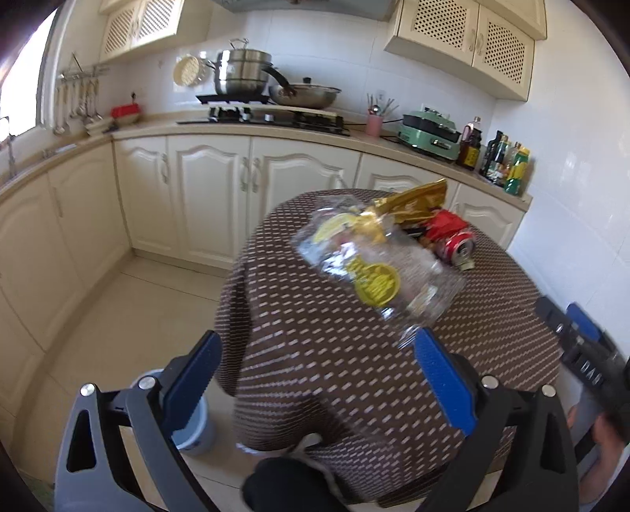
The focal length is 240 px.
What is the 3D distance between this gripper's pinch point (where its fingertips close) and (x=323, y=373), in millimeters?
78

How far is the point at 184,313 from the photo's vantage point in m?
1.007

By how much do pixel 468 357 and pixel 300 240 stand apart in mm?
247

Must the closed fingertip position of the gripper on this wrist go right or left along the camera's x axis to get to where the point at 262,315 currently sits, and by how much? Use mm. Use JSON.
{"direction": "left", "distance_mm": 53}

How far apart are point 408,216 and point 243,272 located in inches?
10.00

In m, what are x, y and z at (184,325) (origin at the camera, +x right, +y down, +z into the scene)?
(-0.601, 0.279, 0.957)

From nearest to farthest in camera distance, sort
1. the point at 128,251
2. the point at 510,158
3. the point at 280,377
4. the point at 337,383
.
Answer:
the point at 337,383 < the point at 280,377 < the point at 510,158 < the point at 128,251

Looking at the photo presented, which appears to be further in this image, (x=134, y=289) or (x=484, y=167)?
(x=134, y=289)

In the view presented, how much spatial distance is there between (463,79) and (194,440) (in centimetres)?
192.5

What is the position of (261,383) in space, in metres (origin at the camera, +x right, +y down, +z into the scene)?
(-0.062, 0.133, 0.239)

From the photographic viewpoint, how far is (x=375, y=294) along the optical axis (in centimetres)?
21.5

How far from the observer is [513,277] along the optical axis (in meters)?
0.373

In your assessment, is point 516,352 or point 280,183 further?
point 280,183

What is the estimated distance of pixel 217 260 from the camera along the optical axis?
3.783 feet

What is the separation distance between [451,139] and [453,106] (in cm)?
51.1

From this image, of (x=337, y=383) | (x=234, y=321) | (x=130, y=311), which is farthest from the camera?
(x=130, y=311)

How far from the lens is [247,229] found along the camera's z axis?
1.029 m

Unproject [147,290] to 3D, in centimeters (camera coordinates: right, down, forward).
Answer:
(-90.3, 14.3, 105.9)

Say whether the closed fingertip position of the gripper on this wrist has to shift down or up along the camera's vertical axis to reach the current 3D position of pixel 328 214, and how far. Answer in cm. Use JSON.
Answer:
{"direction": "up", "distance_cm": 9.5}

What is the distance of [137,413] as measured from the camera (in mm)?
52

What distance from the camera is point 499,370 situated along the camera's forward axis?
0.644 feet

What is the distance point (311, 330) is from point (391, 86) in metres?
1.380

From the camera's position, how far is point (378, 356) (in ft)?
0.672

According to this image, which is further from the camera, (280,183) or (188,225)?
(188,225)

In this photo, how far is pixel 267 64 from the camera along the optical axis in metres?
0.848

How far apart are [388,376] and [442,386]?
112mm

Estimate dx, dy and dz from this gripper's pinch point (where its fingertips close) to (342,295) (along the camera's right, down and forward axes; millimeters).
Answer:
(28, 0, 132)
